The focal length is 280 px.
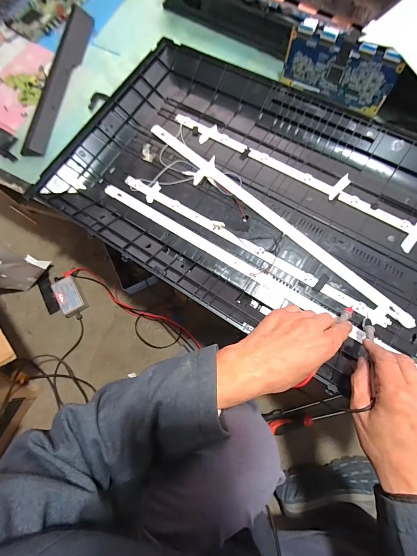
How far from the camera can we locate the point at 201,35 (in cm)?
61.1

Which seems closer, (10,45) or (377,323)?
(377,323)

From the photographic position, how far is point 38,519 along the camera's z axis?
207 millimetres

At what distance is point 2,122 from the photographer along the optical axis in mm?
559

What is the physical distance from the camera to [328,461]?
2.136 ft

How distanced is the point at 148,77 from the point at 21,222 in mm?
574

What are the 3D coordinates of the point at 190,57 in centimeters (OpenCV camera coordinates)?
(-3.6, -43.8, 54.8)

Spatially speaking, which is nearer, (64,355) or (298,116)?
(298,116)

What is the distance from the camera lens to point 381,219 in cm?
45.8

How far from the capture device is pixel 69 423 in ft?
0.927

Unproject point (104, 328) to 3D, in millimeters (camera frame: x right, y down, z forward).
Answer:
(-274, 134, 737)

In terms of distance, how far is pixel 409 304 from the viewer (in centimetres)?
42.1

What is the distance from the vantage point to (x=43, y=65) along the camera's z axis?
0.597 meters

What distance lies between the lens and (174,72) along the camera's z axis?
555 mm

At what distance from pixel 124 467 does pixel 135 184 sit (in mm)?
432

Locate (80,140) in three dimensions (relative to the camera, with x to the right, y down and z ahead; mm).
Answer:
(-238, -256, 510)

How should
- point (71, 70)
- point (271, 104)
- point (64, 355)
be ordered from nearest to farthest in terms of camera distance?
point (271, 104) → point (71, 70) → point (64, 355)

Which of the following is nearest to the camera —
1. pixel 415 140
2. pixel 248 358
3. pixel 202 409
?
pixel 202 409

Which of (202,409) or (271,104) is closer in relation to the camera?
(202,409)

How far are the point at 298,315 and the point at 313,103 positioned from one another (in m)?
0.392

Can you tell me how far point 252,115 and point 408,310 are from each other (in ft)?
1.402

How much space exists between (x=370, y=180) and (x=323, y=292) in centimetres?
21.6

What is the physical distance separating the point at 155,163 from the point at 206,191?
4.58 inches
